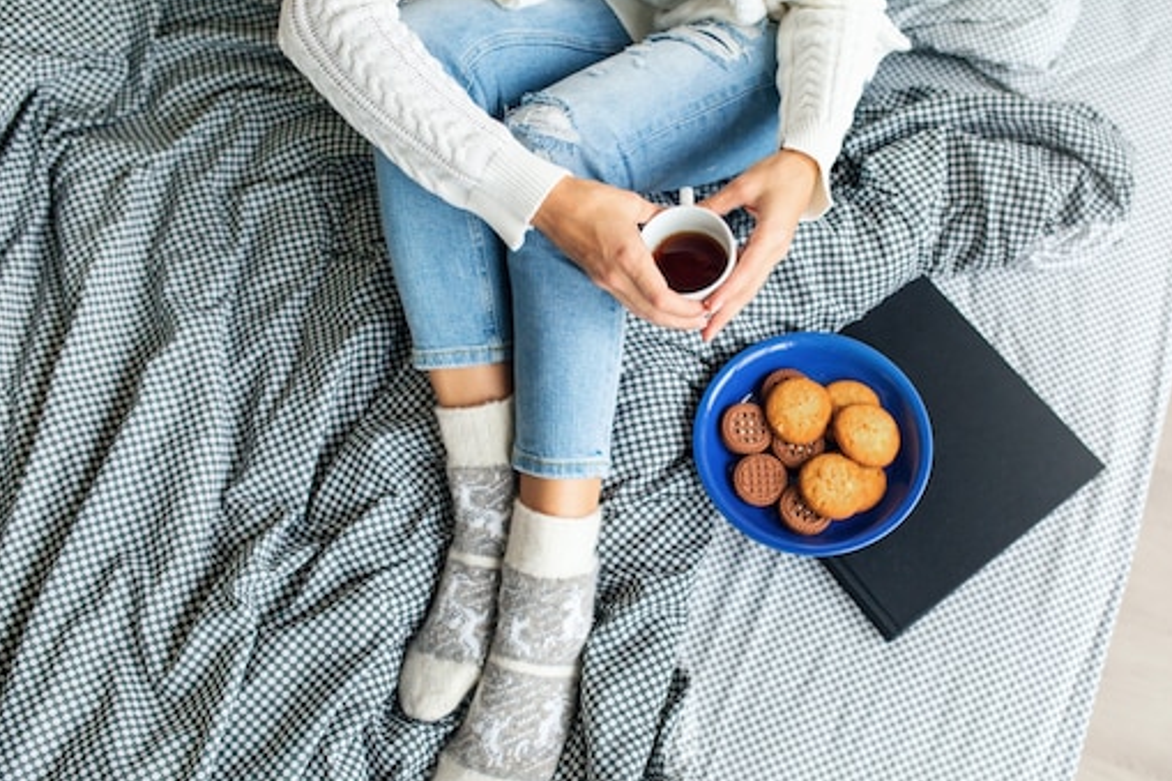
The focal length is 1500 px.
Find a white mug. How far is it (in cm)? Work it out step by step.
Location: (691, 247)
Opposite edges: (671, 208), (712, 289)
Size in the image = sqrt((712 - 671)**2 + (289 - 208)**2) = 91 px
Real size ~ 7.9 cm
Depth = focal length * real size / size in the image = 1500 * 7.9 / 91 = 130.2 cm
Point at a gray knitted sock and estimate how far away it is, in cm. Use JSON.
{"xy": [521, 680], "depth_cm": 138.8}
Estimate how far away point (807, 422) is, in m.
1.440
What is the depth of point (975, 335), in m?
1.544
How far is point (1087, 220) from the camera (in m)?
1.572
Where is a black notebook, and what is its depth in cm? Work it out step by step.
Location: (968, 459)
Opposite edges: (926, 611), (977, 330)
Size in the image = sqrt((977 - 926)**2 + (611 - 330)**2) = 286 px
Real size ~ 28.4 cm
Depth = focal length * real size / size in the image = 1500 * 28.4 / 286 = 149.0 cm
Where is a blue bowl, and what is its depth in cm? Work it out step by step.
Location: (820, 369)
Opposite edges: (698, 404), (931, 473)
Size in the image = sqrt((931 - 698)**2 + (473 - 404)**2) = 243 px
Real size ~ 23.8 cm
Depth = focal length * real size / size in the image = 1500 * 23.8 / 243 = 146.9 cm
